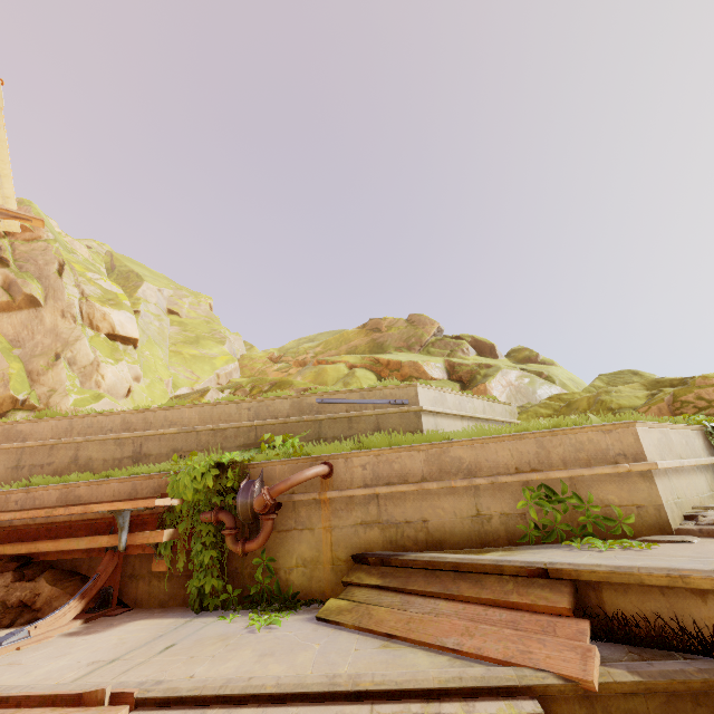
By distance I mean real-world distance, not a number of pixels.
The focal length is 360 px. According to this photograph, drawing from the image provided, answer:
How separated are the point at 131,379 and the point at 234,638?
11243mm

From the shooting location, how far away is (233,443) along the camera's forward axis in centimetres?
759

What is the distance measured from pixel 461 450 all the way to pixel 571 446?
1.44 metres

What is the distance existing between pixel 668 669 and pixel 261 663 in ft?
10.3

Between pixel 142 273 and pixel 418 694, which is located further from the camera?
pixel 142 273

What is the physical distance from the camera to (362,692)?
8.54 ft

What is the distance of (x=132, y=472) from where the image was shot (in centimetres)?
682

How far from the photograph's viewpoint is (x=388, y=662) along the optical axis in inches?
118

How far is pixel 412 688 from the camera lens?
2557 mm

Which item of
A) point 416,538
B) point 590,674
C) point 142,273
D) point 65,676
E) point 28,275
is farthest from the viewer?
point 142,273

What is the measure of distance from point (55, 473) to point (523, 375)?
1538cm

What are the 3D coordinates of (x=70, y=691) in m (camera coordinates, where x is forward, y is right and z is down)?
(2.88, -2.31, 2.70)

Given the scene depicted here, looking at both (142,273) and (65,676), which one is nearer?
(65,676)

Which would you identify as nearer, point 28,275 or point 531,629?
point 531,629

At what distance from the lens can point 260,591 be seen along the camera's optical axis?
5.09m

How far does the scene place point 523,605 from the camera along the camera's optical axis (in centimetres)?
323

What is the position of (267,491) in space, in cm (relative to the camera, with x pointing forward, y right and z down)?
(483, -122, 182)

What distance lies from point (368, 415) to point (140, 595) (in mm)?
4807

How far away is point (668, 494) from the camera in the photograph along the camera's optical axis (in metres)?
4.56

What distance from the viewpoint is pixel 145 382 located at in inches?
551

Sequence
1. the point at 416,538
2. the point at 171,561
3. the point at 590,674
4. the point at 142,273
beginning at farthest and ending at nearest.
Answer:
the point at 142,273 → the point at 171,561 → the point at 416,538 → the point at 590,674

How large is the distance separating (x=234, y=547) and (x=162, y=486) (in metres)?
1.83

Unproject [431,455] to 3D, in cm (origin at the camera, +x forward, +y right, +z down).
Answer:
(519, 108, 143)
